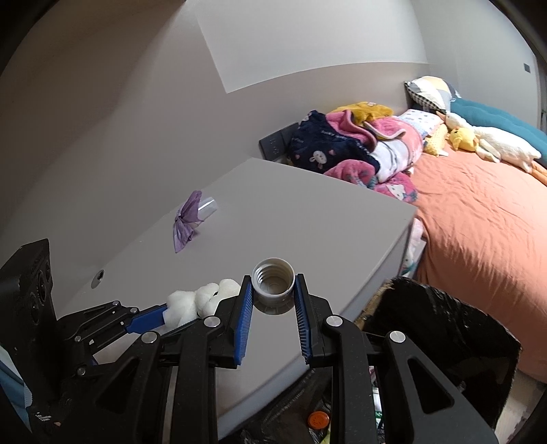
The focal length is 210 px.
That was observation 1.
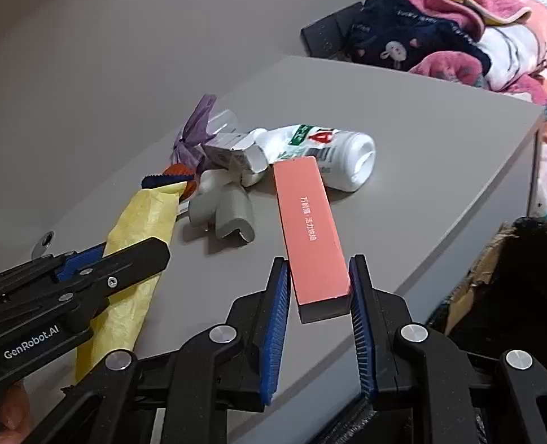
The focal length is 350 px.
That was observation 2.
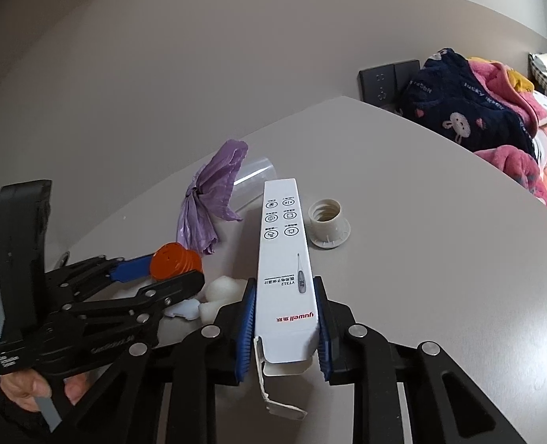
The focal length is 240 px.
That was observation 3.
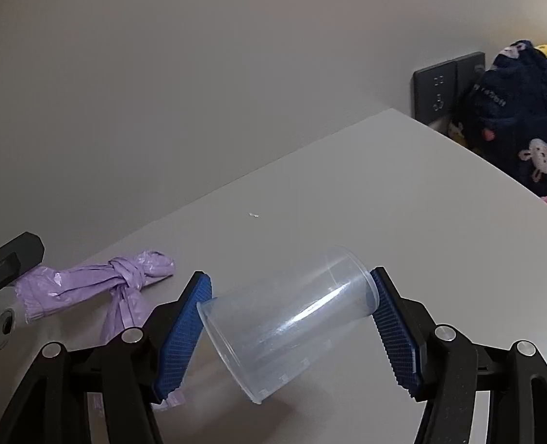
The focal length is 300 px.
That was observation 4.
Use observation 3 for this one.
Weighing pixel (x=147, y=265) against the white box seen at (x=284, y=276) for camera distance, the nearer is the white box seen at (x=284, y=276).
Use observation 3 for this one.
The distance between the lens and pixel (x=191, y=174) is 12.9 in.
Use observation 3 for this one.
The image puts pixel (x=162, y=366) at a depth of 2.5 in.
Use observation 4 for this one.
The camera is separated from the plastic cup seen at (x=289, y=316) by 3.6 in.
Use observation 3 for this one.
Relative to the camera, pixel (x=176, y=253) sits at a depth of 7.0 in.
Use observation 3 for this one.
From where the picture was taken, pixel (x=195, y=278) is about 6.6 in away.
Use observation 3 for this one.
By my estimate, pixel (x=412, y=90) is 13.8 in from the camera.
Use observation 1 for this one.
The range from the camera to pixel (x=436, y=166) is 29.5 in.
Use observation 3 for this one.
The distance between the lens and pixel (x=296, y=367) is 3.1 in.
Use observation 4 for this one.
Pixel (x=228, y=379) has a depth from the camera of 6.8 in.
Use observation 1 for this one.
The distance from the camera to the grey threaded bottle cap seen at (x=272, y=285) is 4.8 in.
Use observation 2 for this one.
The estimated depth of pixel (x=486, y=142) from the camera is 10.6 in.
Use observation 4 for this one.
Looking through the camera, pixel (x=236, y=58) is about 9.1 in away.
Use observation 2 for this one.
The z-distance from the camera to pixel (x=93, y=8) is 16.4 in.
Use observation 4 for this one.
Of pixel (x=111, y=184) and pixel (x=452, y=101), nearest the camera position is pixel (x=111, y=184).
